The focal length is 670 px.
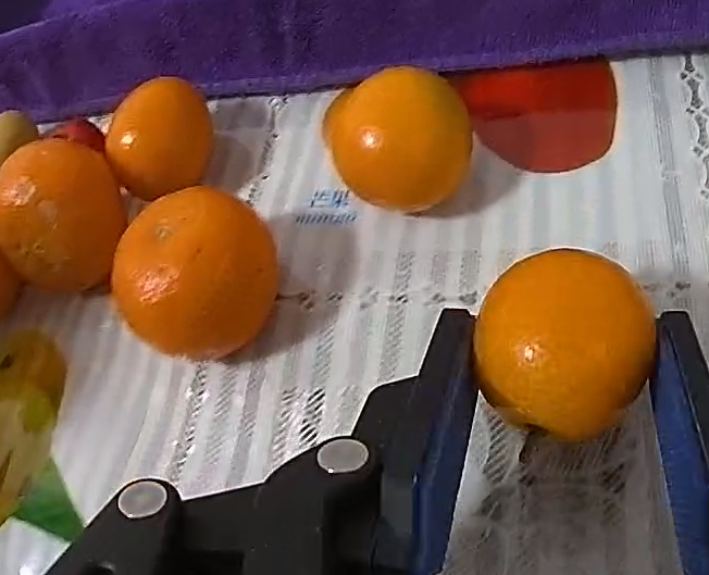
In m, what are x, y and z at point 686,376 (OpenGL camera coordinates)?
(0.045, -0.014, -0.085)

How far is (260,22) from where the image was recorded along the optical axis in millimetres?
184

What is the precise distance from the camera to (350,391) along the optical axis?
145 mm

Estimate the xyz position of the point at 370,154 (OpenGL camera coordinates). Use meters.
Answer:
(0.003, 0.030, -0.150)

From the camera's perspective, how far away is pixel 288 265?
16.9cm

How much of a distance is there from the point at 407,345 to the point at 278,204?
0.058m

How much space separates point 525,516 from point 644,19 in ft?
0.425

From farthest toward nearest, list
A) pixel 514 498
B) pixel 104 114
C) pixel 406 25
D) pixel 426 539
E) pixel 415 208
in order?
pixel 104 114 → pixel 406 25 → pixel 415 208 → pixel 514 498 → pixel 426 539

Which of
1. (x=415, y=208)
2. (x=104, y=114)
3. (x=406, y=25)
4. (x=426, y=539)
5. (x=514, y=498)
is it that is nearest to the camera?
(x=426, y=539)

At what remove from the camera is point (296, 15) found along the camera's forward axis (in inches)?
7.11

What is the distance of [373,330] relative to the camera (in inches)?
5.96

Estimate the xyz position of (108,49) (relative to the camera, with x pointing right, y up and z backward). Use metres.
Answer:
(-0.086, 0.072, -0.204)

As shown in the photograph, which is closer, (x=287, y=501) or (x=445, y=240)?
(x=287, y=501)

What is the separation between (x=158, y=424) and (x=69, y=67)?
0.130 metres

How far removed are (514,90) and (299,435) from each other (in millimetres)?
107

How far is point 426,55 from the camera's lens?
0.180m

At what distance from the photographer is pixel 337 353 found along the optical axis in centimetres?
15.1

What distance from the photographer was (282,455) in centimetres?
14.2

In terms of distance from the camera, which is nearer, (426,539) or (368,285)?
(426,539)

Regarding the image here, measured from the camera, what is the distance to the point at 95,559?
0.223 ft

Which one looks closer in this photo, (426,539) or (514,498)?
(426,539)

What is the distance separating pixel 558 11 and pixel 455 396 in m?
0.116

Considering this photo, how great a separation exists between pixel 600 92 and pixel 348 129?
0.070 m
